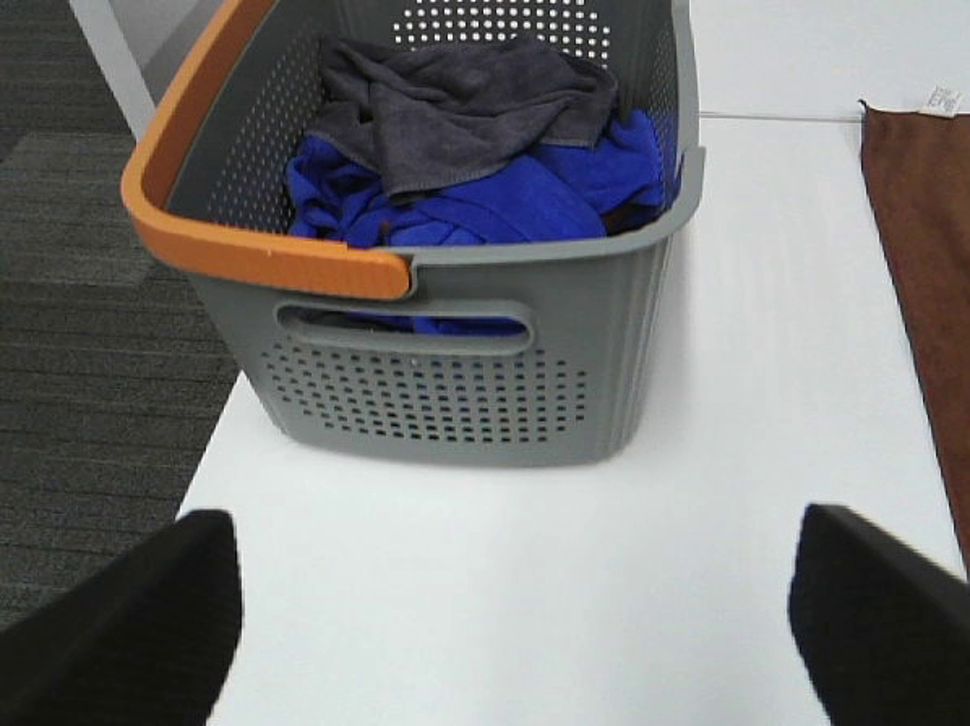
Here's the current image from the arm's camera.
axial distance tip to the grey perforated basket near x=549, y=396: 27.7 centimeters
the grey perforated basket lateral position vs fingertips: right: 2.1 centimeters
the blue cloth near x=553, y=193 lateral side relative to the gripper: right
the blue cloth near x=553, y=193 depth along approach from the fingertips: 43.5 centimeters
